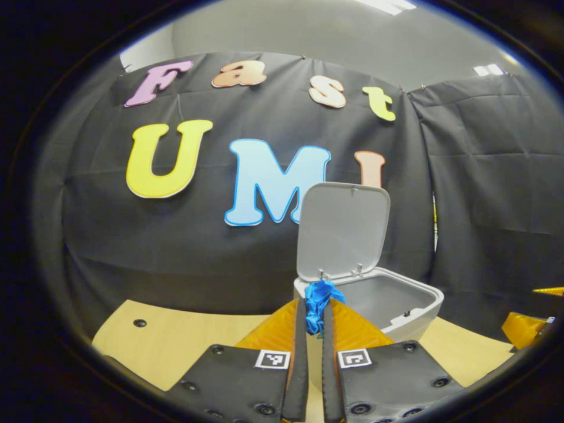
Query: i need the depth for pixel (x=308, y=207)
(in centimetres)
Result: Approx. 33.7 centimeters.
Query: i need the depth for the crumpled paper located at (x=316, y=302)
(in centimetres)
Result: Approx. 12.7 centimeters.
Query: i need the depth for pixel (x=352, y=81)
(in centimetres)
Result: Approx. 73.2 centimeters.
